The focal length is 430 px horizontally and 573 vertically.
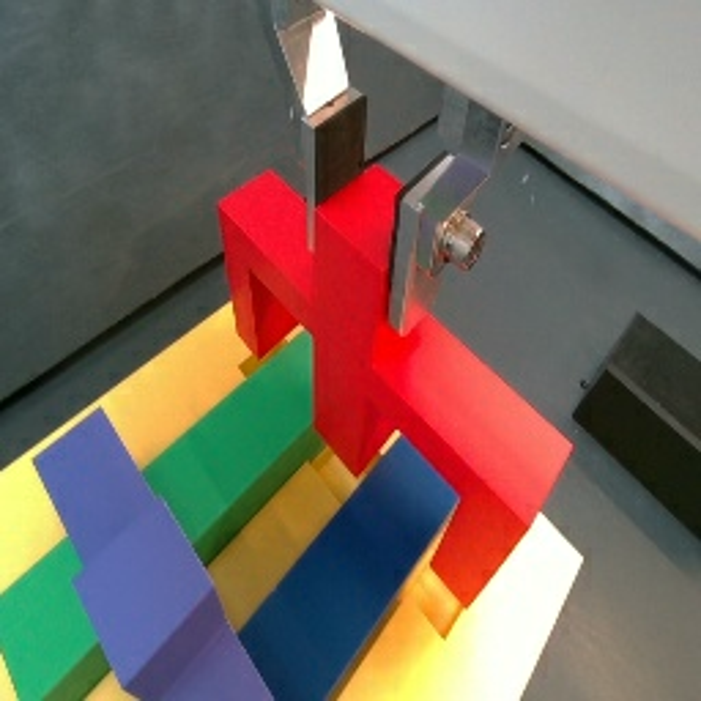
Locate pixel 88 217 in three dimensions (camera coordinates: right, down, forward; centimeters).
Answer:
(-18.3, -7.4, 30.8)

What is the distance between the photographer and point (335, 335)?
161 millimetres

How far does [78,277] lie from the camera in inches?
12.03

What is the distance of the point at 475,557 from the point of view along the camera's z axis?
5.98 inches

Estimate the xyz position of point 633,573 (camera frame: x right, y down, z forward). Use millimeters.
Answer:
(194, 110, 282)

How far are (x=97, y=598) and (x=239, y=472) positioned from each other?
79 millimetres

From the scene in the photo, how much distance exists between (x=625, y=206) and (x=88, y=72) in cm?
52.2

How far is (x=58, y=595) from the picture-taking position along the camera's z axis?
6.56 inches

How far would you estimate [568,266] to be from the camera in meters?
0.43

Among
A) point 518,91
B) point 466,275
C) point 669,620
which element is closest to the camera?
point 518,91

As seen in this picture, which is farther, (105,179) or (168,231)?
(168,231)

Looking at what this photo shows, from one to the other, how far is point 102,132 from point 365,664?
1.037ft

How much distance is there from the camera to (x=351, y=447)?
0.19 m

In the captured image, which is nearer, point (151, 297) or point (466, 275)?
point (151, 297)

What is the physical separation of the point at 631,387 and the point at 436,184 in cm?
25.9

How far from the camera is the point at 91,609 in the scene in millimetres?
124

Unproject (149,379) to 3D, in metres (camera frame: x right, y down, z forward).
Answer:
(-0.112, 0.011, 0.248)

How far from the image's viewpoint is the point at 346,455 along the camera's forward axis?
0.646 ft

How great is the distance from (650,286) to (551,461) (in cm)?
38.6

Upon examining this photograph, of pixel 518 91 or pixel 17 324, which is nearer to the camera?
pixel 518 91

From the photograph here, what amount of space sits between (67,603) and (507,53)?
7.80 inches

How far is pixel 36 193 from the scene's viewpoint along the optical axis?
0.29 meters

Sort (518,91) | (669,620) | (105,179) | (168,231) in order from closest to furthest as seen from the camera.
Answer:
(518,91) → (669,620) → (105,179) → (168,231)
